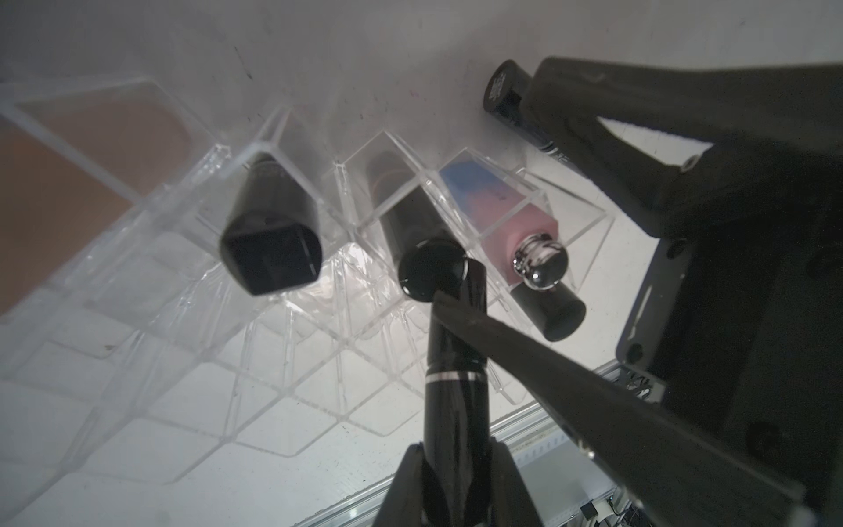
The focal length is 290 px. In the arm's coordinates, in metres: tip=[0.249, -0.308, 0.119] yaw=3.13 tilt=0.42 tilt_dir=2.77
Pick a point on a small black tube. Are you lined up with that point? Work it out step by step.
Small black tube: at (458, 481)
Going straight down, the gripper lands at: (380, 277)
Gap right in the image ≈ -0.003 m
Gap up in the image ≈ 0.012 m (measured in the arm's xy plane; from this camera angle, the point appears below the landing spot)
Image right, in the arm's axes = (cos(yaw), sin(yaw)) = (cos(3.13), sin(3.13)) = (-1.000, 0.012)
Image up, in the arm's axes = (-sin(yaw), cos(yaw)) = (-0.012, -1.000)
Move = gap right × image right + gap up × image up = -0.003 × (-1.000, 0.012) + 0.012 × (-0.012, -1.000) = (0.003, -0.012) m
Goal = tip + move = (0.249, -0.308) + (0.003, -0.012) = (0.252, -0.320) m
Distance to move = √(0.003² + (-0.012)²) = 0.012 m
Lined up (within 0.02 m)? 0.012 < 0.02, so yes
